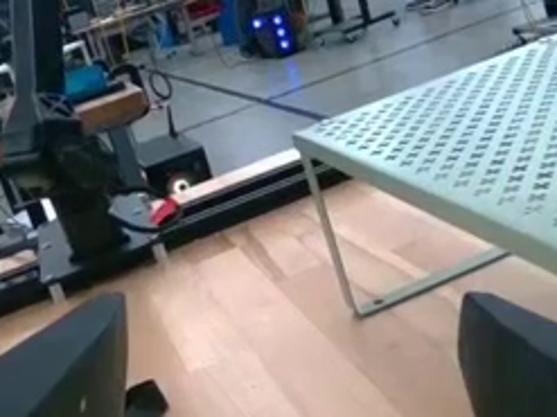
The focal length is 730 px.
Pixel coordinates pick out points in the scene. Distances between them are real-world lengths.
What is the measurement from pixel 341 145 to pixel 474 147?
0.089 meters

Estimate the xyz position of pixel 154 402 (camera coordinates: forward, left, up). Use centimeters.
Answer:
(45.9, 7.9, -12.2)

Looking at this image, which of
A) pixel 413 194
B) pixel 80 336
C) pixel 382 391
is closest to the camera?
pixel 80 336

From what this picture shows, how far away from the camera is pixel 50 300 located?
70.3 centimetres

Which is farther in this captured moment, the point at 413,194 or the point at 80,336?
the point at 413,194

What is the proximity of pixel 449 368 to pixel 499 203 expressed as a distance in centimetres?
16.9

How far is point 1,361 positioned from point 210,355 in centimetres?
45.0

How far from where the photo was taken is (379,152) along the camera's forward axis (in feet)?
1.292

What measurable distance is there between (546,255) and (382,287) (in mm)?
295

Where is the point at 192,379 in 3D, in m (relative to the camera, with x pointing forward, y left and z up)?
(0.497, 0.059, -0.117)

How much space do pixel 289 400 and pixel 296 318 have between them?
99mm

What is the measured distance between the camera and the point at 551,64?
45.7cm

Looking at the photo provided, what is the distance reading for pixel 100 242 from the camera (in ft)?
2.383

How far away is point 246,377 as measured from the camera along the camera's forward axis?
47.9cm

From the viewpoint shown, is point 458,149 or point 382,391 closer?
point 458,149

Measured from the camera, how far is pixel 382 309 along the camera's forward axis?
20.22 inches

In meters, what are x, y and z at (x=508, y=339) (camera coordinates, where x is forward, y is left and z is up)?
(0.092, -0.028, -0.016)

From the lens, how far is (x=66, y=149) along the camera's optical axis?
0.677 metres

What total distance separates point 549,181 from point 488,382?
219 millimetres

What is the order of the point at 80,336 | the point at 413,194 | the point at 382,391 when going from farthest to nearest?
the point at 382,391 → the point at 413,194 → the point at 80,336

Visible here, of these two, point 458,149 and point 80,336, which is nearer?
point 80,336

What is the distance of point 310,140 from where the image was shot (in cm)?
45.8

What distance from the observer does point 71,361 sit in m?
0.079
